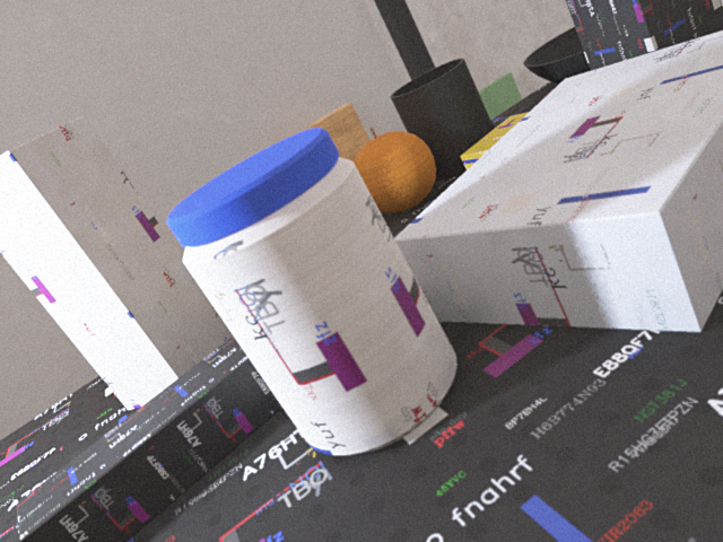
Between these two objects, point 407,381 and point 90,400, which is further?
point 90,400

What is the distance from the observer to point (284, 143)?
11.39 inches

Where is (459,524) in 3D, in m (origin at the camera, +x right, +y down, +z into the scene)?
(0.036, 0.093, 0.226)

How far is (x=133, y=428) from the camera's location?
344 millimetres

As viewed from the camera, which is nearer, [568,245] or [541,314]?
[568,245]

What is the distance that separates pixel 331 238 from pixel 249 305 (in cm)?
4.4

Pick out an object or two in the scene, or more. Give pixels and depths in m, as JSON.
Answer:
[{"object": "mug", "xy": [444, 114], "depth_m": 0.558}, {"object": "box", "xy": [590, 206], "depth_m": 0.262}, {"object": "jar", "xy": [318, 294], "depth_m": 0.251}]

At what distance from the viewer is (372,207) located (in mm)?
272

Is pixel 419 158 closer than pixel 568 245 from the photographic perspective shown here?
No

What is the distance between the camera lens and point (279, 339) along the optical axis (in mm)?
259

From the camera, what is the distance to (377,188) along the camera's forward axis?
0.53 meters

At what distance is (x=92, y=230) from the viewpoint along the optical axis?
40.9cm

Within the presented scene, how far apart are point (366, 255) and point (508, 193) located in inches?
3.94

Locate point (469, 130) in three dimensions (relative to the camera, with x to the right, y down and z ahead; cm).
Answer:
(9.9, -12.9, 56.6)

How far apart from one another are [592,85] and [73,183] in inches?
13.79

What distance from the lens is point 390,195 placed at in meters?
0.54

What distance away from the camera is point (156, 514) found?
32.9 centimetres

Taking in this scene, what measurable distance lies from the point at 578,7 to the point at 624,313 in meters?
0.30
